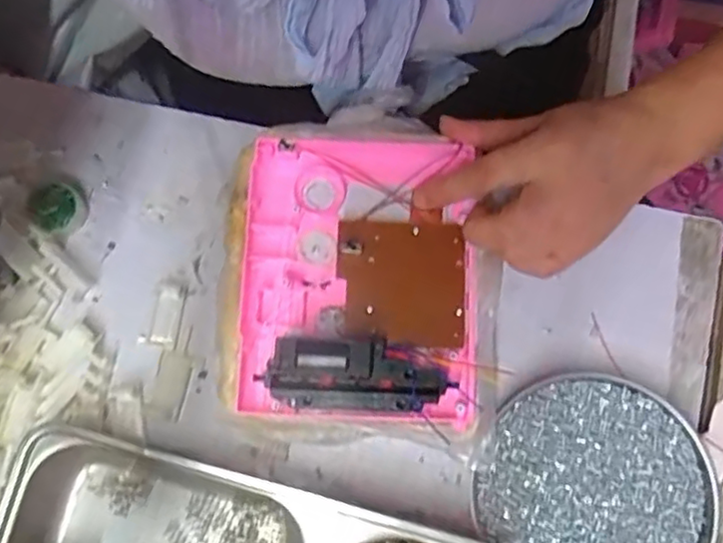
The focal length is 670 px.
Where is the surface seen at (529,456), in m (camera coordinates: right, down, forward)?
(0.099, 0.109, 0.393)

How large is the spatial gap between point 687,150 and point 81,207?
372 millimetres

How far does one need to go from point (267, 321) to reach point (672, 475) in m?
0.250

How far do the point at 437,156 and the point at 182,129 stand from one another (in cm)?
17.2

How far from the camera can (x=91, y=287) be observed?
1.389 ft

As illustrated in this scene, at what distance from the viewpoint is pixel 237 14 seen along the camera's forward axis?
315 mm

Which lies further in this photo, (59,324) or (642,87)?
(59,324)

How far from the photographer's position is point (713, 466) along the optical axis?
378 millimetres

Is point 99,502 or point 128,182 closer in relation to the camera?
point 99,502

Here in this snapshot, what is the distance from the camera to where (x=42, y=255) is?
419 millimetres

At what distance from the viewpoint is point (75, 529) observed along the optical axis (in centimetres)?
39.1

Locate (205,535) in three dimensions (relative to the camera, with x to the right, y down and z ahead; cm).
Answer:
(-9.1, 15.3, 38.7)

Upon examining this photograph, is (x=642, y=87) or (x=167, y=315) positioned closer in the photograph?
(x=642, y=87)

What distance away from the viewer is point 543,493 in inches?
15.24

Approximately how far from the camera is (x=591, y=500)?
0.384 metres

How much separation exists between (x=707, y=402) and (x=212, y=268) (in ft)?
1.037

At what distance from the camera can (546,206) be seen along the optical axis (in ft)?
1.149

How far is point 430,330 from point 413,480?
9.5 cm

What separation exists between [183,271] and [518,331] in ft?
0.704

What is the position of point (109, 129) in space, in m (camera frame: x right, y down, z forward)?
(-0.170, -0.096, 0.448)

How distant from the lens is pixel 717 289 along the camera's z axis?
414 millimetres
